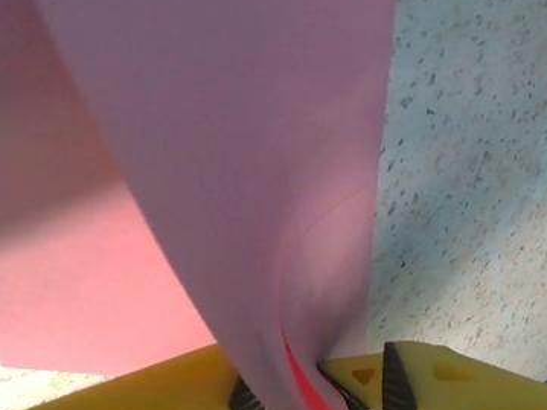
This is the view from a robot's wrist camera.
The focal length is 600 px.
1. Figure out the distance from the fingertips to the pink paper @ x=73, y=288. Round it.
2 inches
